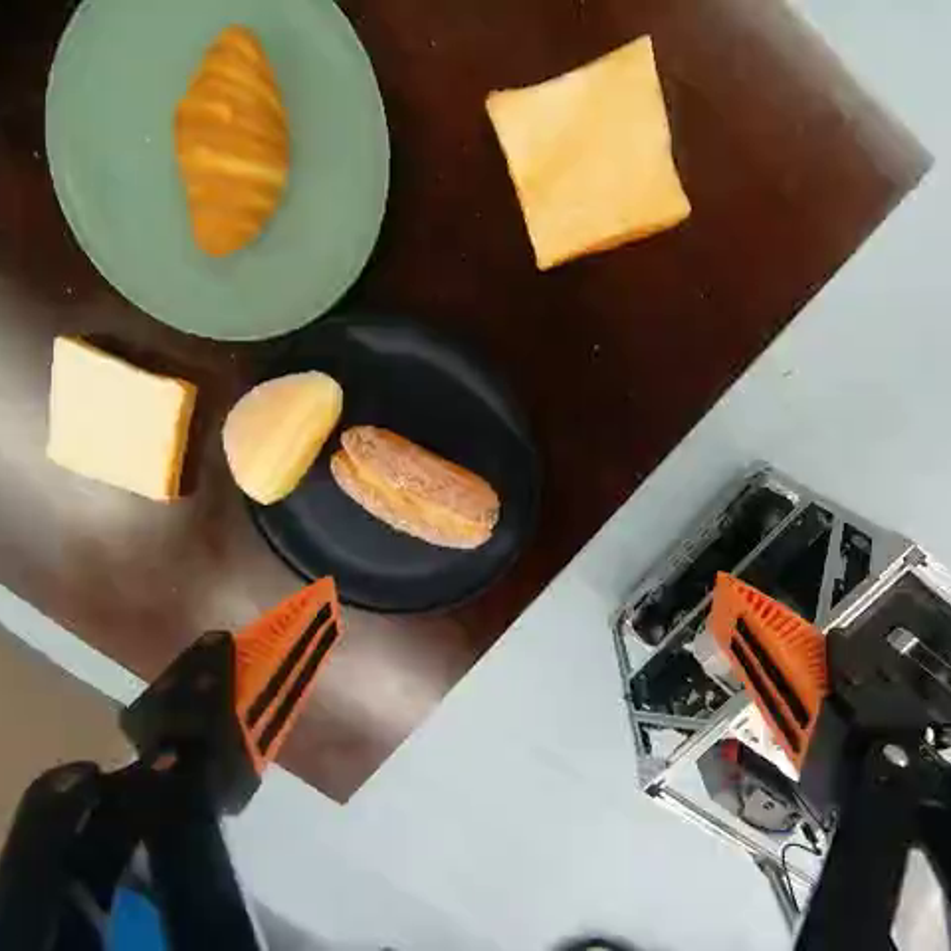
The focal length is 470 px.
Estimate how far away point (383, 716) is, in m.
0.493
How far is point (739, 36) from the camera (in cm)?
30.7
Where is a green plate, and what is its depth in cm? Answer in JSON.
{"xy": [100, 107], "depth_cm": 33.3}
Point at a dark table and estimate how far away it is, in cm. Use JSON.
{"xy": [547, 379], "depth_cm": 38.3}
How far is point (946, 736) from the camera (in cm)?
65.2
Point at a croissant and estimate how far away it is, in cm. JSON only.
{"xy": [230, 149], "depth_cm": 32.6}
